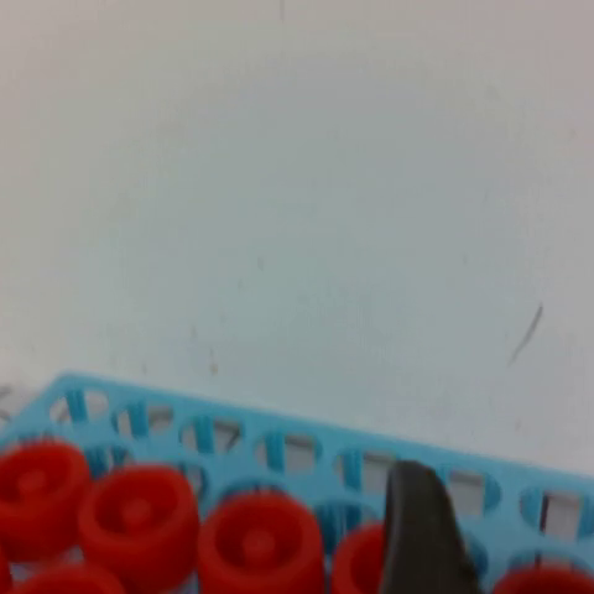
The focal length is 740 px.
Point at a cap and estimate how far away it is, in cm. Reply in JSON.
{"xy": [137, 516], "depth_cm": 17.8}
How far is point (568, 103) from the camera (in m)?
0.232
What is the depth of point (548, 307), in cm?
26.2
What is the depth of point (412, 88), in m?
0.248
